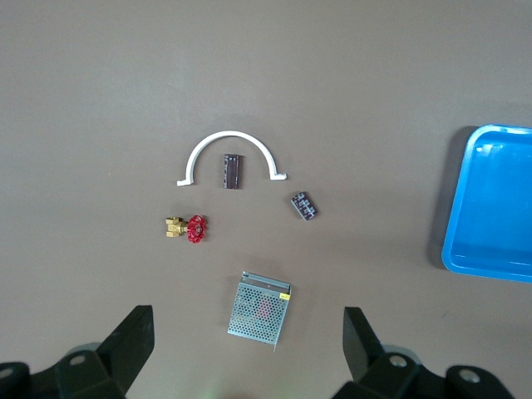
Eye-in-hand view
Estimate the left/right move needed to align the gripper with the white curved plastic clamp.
20 millimeters to the right
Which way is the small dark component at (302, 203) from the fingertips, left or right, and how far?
69 millimeters to the right
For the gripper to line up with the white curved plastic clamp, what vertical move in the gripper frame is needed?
73 millimeters up
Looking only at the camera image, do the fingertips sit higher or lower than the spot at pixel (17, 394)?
higher
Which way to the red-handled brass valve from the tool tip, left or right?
left
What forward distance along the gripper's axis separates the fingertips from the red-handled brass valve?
approx. 422 millimeters
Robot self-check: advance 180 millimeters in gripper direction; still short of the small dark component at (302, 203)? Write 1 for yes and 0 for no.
1
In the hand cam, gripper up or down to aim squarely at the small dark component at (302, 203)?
up
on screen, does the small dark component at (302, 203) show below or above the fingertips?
above
